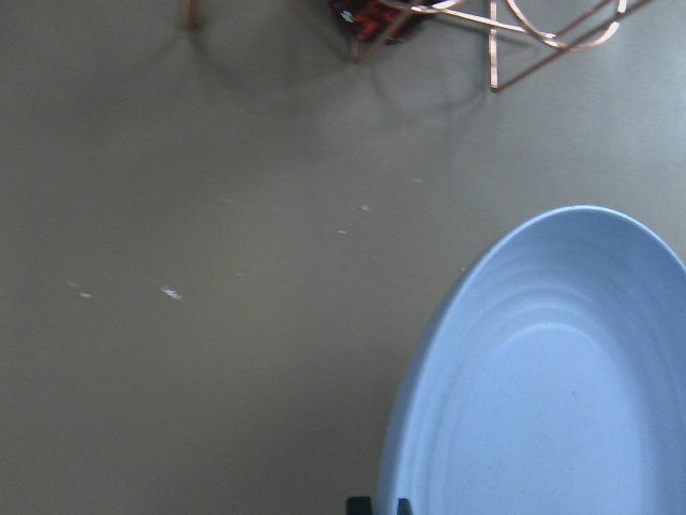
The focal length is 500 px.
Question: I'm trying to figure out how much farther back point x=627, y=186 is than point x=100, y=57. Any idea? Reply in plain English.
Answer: My estimate is 13.0 centimeters.

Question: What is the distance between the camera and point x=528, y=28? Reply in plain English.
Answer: That's 32.7 centimeters.

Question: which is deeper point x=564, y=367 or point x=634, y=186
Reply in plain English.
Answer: Point x=634, y=186 sits farther back.

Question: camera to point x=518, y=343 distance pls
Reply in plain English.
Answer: 21.3 centimeters or so.

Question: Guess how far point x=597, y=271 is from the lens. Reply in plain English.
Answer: The depth is 22.9 centimeters.

